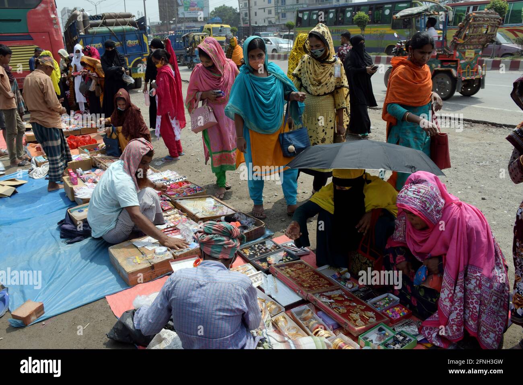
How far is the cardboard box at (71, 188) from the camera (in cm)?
503.5
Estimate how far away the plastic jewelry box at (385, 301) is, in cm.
272.3
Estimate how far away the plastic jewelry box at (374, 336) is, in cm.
242.4
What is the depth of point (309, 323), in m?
2.584
